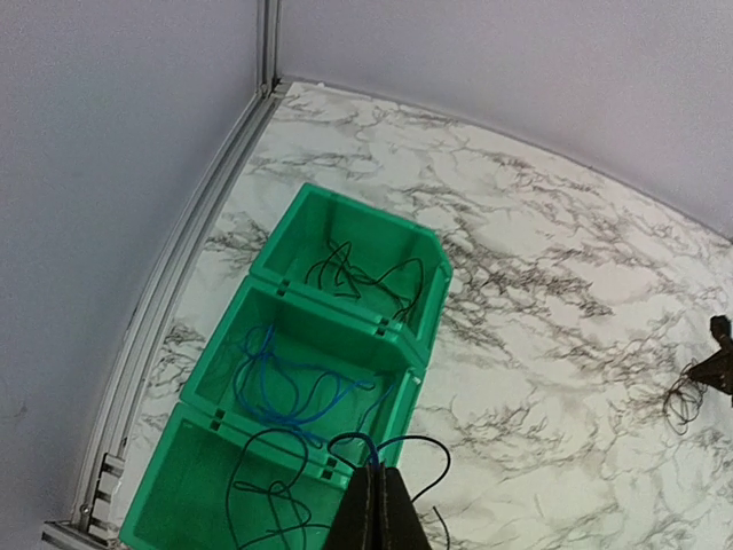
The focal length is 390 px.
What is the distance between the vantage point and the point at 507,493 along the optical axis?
33.8cm

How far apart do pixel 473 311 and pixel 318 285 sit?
0.179m

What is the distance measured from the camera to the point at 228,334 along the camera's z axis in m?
0.295

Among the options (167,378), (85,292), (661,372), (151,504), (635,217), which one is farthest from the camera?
(635,217)

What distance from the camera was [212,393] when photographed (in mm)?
301

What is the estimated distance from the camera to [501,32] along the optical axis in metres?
0.491

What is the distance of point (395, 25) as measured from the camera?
1.688ft

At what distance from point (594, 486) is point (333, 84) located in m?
0.720

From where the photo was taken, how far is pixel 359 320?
317mm

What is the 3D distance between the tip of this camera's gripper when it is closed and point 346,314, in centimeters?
22.7

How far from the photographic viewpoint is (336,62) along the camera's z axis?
58.7cm

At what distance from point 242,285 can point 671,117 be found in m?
0.758

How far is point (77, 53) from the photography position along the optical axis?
0.195 metres

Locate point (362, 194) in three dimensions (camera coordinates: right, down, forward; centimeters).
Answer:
(-1.4, -11.4, 49.3)

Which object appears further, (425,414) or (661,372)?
(661,372)

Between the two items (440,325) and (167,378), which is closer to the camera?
(167,378)

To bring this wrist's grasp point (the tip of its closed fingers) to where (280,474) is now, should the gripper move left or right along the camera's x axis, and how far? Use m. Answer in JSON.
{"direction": "left", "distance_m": 0.085}

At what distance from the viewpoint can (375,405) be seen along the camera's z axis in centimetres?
34.1

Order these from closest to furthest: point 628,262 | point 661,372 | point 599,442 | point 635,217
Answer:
point 599,442, point 661,372, point 628,262, point 635,217

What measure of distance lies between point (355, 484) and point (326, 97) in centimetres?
61.9

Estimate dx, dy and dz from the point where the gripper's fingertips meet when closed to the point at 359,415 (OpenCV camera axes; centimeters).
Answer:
(-1.5, 7.2, 25.9)

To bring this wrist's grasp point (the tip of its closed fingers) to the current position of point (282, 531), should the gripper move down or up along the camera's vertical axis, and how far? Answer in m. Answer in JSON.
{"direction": "down", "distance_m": 0.167}

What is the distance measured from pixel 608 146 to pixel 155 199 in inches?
29.95

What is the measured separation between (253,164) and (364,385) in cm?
32.2

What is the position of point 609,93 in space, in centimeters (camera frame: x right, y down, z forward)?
(40.8, -32.7, 52.7)

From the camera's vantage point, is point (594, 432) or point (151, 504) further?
point (594, 432)

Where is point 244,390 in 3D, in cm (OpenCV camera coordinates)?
(-12.2, 10.1, 34.2)
